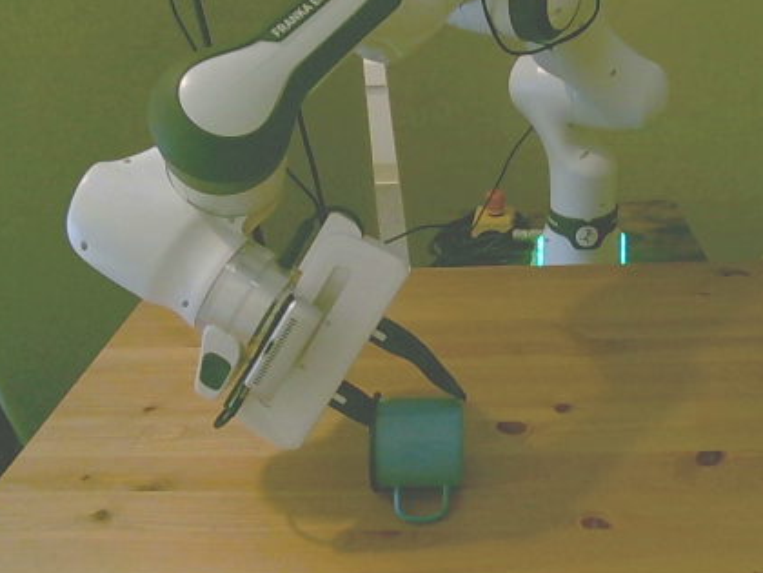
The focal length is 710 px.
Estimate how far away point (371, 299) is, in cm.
57.8
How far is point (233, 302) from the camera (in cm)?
55.1
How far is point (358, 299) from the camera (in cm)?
57.8
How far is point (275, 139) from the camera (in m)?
0.51
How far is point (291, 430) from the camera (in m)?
0.61
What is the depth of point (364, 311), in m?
0.58
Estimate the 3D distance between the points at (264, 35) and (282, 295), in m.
0.20
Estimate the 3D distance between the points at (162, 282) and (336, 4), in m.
0.26
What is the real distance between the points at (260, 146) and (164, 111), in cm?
6.8
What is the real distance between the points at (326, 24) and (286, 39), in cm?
3.9
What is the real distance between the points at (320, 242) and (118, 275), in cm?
15.7
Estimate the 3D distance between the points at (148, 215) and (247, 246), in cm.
7.6
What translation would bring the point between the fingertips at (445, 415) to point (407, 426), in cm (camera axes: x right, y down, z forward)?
-3.3, 0.8, -0.8
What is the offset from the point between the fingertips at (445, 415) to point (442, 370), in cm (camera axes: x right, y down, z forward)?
-0.3, -4.1, -1.3
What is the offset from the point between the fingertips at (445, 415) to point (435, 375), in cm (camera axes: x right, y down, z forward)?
-0.8, -3.7, -2.3
